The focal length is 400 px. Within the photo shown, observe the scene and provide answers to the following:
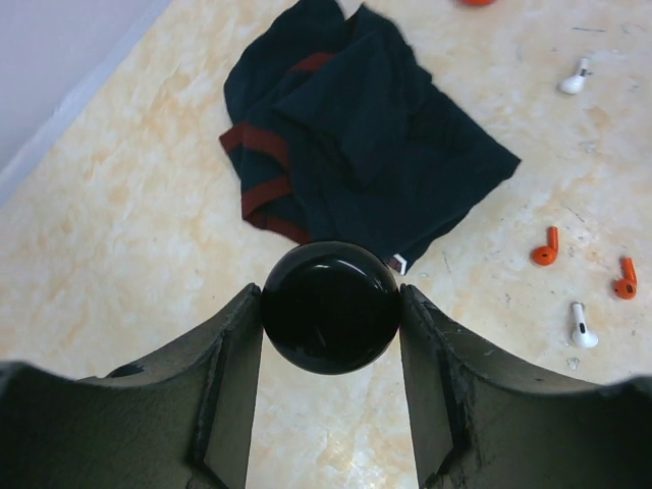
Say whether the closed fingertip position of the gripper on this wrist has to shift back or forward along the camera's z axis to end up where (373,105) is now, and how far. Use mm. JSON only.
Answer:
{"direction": "forward", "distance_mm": 131}

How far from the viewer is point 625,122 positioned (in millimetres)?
313

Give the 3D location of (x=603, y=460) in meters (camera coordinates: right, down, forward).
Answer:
(0.028, 0.022, 0.041)

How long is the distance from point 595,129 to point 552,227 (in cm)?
8.8

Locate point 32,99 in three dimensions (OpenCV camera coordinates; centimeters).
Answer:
(-32.8, -16.0, 43.2)

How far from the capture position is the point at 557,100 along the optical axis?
327 mm

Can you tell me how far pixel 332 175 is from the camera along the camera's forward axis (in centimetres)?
32.5

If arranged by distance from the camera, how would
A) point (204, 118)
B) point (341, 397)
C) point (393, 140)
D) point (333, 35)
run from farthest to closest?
1. point (204, 118)
2. point (341, 397)
3. point (333, 35)
4. point (393, 140)

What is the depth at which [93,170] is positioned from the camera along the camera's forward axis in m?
0.439

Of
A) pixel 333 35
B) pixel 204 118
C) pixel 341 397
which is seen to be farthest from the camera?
pixel 204 118

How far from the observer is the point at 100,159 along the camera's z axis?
43.9 cm

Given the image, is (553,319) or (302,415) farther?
(302,415)

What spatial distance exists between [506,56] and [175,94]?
0.330m

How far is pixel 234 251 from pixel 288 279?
0.862 ft

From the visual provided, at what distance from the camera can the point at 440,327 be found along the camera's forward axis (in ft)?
0.335

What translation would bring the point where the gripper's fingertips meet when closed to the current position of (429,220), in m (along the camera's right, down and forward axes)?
(0.075, -0.038, 0.158)

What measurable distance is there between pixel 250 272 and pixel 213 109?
0.175 m

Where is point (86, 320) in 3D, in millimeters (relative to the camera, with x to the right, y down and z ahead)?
(-259, 79, 416)

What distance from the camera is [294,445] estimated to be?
34.5 centimetres

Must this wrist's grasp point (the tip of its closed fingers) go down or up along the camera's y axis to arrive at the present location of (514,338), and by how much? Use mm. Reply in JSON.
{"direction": "down", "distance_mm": 55}

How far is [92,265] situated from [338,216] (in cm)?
28.8

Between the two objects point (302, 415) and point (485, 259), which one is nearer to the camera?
point (485, 259)

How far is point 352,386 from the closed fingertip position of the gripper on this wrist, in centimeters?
21.6

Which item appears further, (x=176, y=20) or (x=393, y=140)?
(x=176, y=20)

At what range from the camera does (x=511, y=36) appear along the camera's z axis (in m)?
0.344

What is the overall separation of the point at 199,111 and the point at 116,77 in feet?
0.401

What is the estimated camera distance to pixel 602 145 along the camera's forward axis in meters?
0.315
